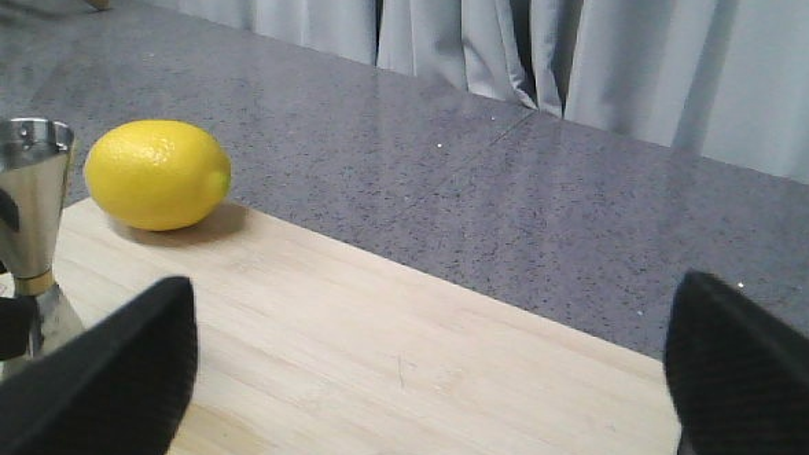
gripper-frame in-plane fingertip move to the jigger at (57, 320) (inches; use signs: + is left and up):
(+6, -4)
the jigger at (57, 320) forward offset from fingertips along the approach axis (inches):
5
